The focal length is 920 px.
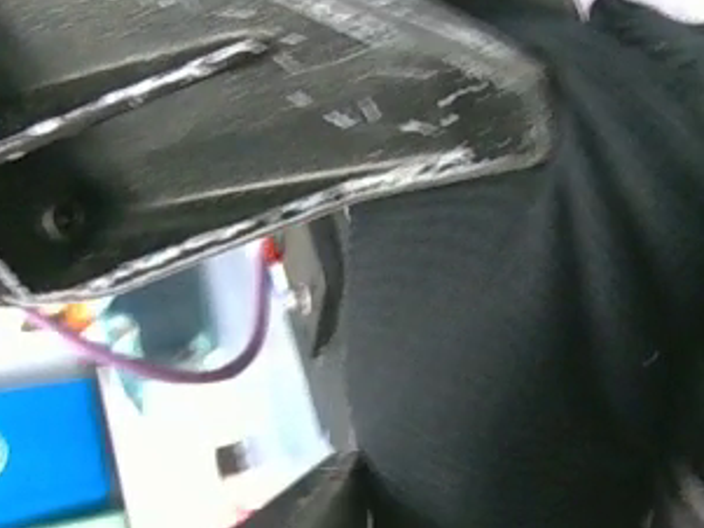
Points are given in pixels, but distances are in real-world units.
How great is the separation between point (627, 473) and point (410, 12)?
0.208 feet

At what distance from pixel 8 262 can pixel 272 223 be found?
37 mm

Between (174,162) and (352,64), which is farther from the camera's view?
(174,162)

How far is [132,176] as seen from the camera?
0.446ft

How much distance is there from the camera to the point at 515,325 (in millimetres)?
111

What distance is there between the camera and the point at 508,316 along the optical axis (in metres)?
0.112

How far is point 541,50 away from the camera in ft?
0.377

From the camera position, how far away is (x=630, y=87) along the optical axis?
10.9cm

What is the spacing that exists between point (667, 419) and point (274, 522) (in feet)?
0.167

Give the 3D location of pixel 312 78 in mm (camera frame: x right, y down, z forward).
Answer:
(-4, -22, 114)

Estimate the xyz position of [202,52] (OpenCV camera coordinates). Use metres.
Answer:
(-0.017, -0.025, 0.116)

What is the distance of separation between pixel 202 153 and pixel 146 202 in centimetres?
1.5

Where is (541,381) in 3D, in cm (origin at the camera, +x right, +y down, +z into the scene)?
(2.3, 1.4, 11.1)

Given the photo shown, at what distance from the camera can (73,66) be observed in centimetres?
12.5

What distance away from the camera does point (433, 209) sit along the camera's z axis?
123mm

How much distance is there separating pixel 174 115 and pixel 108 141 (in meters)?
0.013

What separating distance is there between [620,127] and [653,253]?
0.050 ft

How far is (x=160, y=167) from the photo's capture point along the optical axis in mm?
133

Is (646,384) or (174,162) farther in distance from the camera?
(174,162)

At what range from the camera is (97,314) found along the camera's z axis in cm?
82.4
